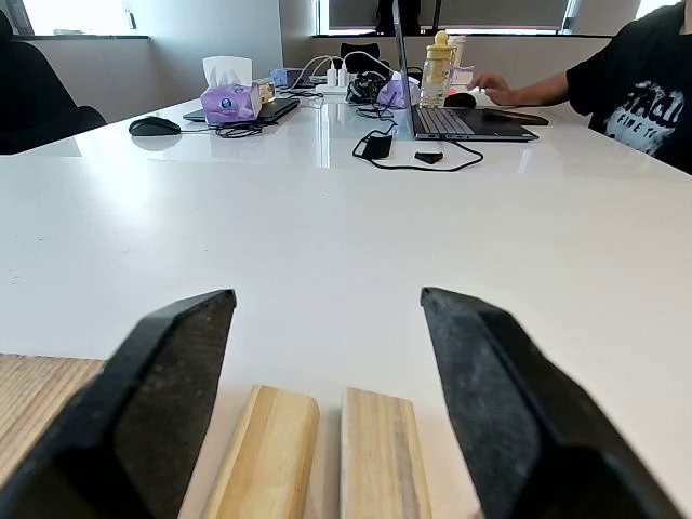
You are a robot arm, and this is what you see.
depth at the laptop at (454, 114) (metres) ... 0.79
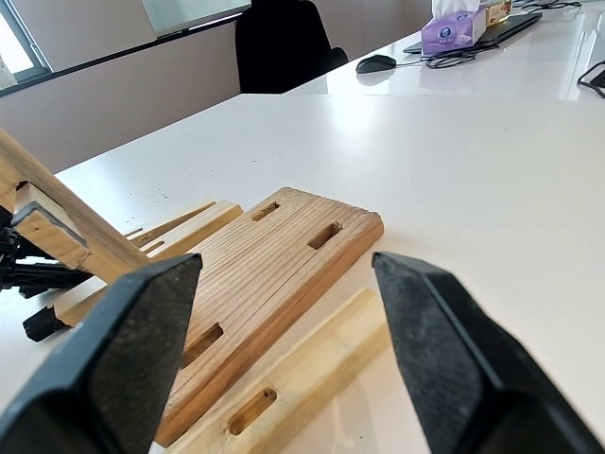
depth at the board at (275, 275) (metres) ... 0.21
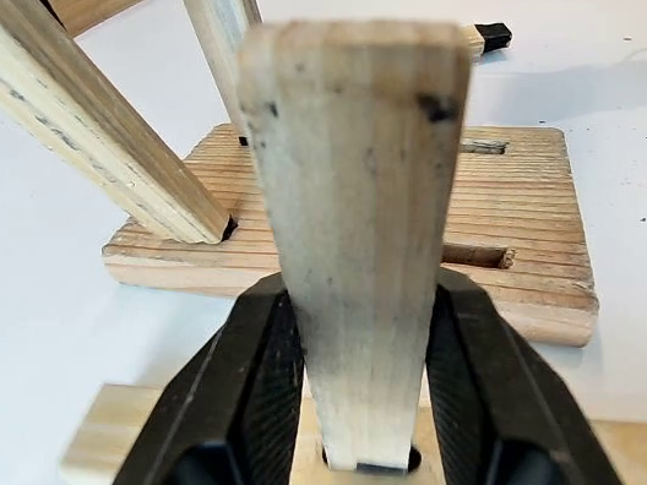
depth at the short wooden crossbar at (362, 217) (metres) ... 0.06
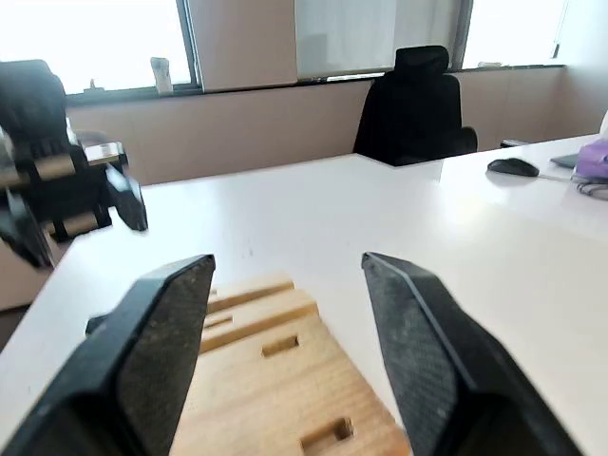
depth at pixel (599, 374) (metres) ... 0.23
